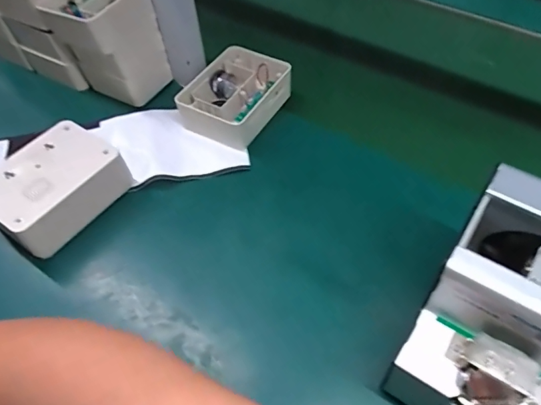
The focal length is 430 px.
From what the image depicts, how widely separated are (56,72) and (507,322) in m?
0.684

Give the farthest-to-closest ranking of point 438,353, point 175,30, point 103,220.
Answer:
point 175,30 → point 103,220 → point 438,353

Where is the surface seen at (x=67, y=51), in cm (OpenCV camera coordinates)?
(-28.9, -21.6, 64.5)

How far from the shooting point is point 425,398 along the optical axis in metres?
0.368

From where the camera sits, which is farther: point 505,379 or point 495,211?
point 495,211

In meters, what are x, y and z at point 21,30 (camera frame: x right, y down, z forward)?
(-0.364, -0.253, 0.666)

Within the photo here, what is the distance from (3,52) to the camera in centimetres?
72.9

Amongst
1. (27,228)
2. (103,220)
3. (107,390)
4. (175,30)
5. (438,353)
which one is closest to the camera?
(107,390)

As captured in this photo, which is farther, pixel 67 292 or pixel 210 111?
pixel 210 111

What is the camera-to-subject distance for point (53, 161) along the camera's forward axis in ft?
1.723

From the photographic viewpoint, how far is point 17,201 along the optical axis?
49.4 centimetres

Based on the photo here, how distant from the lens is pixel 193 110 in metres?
0.578

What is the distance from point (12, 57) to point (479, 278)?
0.751 meters

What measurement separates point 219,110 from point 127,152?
14.7cm

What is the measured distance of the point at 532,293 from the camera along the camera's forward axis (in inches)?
11.24

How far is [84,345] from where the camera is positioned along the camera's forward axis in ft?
1.011

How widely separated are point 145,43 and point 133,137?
0.424 ft

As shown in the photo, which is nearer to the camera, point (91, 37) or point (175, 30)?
point (91, 37)

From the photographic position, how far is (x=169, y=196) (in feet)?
1.768

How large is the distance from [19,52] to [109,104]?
5.46 inches

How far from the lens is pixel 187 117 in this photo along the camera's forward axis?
0.594 meters

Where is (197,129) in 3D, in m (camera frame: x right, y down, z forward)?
(-0.098, -0.099, 0.596)
